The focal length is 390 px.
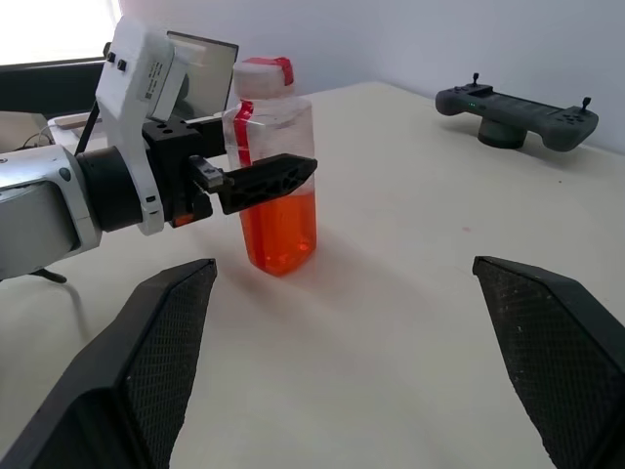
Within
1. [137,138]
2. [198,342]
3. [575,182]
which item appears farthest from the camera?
[575,182]

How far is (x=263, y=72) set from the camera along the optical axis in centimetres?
23.7

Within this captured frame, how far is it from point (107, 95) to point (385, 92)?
679mm

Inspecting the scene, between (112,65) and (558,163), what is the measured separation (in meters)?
0.529

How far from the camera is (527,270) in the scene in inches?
3.33

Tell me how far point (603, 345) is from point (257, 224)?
0.247 meters

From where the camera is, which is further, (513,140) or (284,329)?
(513,140)

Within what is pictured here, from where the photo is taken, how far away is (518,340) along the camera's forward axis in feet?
0.270

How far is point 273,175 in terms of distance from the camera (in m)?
0.247

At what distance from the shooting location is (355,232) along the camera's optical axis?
14.58 inches

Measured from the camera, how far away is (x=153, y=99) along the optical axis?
20.7 centimetres

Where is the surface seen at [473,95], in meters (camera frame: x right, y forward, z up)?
(0.256, 0.587, 0.215)

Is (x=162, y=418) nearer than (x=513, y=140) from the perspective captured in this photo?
Yes

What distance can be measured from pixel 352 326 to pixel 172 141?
16.9cm

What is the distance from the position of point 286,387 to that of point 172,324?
17.5 centimetres

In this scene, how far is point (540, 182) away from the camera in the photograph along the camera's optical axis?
0.461 m

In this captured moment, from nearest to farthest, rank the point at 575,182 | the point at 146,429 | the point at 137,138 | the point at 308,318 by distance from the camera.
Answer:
the point at 146,429, the point at 137,138, the point at 308,318, the point at 575,182

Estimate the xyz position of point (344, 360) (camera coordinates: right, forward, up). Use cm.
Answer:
(2.4, 24.7, -8.1)

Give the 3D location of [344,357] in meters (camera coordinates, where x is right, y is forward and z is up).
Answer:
(0.024, 0.249, -0.079)

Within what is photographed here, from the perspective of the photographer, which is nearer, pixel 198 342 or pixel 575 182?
pixel 198 342

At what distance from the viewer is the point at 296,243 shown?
31.3 cm

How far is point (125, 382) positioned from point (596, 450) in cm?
7.4

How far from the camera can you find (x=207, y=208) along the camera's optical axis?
26.3 cm
